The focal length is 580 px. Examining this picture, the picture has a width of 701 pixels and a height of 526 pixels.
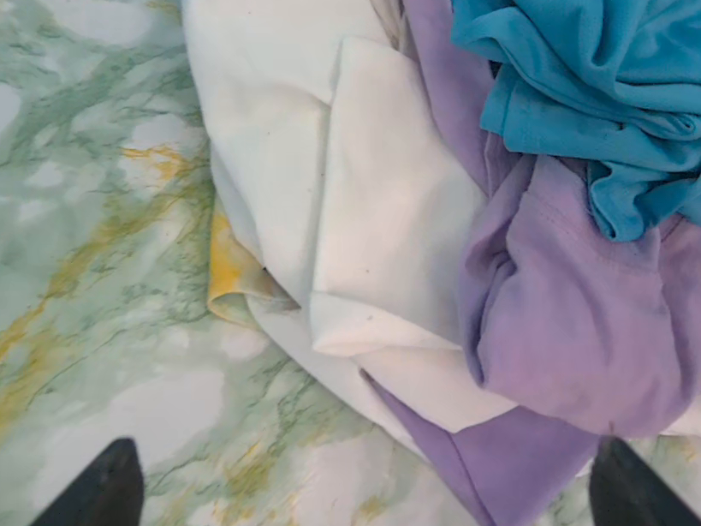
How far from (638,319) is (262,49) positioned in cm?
20.8

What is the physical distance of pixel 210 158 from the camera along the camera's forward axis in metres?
0.33

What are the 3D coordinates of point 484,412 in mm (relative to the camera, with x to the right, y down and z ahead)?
(69, 67, 310)

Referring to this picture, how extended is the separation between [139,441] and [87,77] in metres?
0.19

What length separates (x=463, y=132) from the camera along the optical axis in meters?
0.29

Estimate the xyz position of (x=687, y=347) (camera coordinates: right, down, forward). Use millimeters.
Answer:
(151, 33, 266)

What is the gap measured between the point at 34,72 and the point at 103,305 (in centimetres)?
13.4

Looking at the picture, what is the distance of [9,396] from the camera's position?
273 millimetres

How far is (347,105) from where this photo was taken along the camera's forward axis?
28.1cm

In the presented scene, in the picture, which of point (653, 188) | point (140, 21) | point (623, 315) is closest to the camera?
point (623, 315)

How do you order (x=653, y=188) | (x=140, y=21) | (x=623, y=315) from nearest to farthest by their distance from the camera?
(x=623, y=315), (x=653, y=188), (x=140, y=21)

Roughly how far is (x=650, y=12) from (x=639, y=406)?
0.529 feet

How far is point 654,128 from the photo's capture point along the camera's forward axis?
0.24m

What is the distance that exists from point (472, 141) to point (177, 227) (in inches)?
6.42

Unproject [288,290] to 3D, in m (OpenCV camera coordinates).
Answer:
(-0.028, 0.009, 0.281)

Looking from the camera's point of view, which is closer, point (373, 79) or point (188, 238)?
point (373, 79)

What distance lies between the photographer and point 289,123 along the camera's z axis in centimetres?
28.2

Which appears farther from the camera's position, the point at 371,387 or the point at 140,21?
the point at 140,21

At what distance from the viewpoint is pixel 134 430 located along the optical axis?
0.928 ft

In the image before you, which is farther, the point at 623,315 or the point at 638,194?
the point at 638,194

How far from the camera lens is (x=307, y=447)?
0.30 metres

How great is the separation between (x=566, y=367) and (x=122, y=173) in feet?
0.78

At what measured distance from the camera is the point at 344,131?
0.916ft
